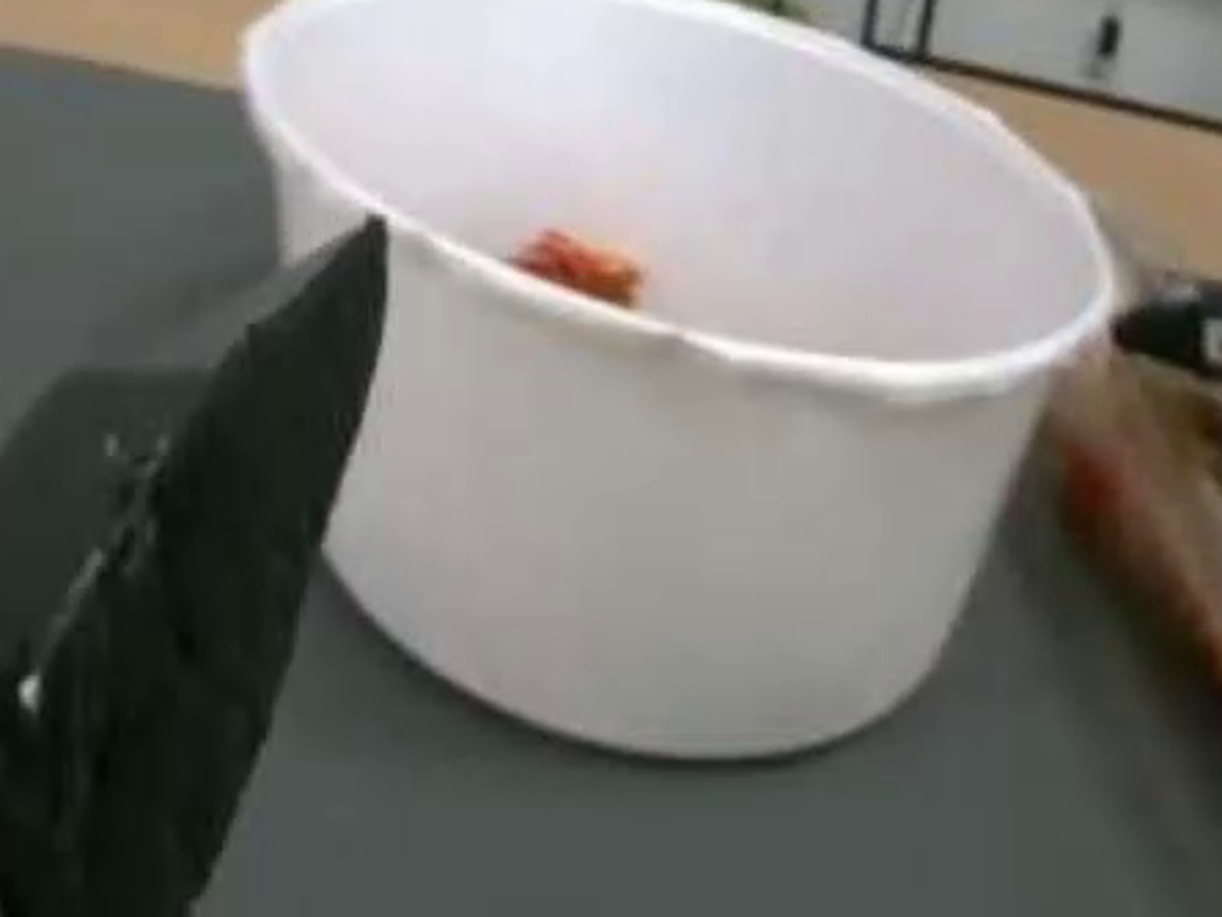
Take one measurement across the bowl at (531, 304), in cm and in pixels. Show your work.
Real size: about 17.9 cm
Edge pixels: (275, 176), (992, 535)
Size in pixels = sqrt((992 - 275)^2 + (535 - 176)^2) = 802 px
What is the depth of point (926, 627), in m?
0.34
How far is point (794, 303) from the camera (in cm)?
44.6
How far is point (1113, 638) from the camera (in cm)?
39.7
